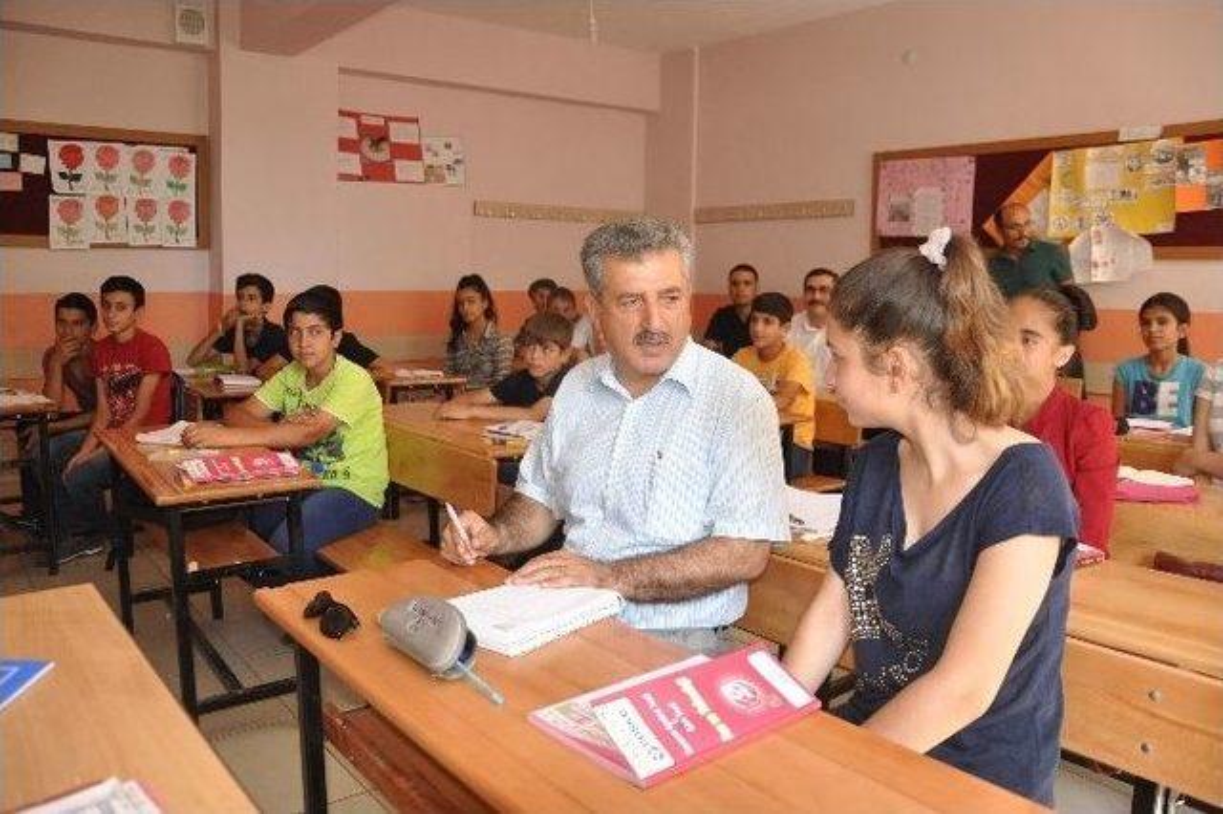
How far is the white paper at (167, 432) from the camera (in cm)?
331.2
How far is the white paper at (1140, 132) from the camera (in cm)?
526.2
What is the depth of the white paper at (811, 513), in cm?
240.0
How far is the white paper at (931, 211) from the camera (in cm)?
625.8
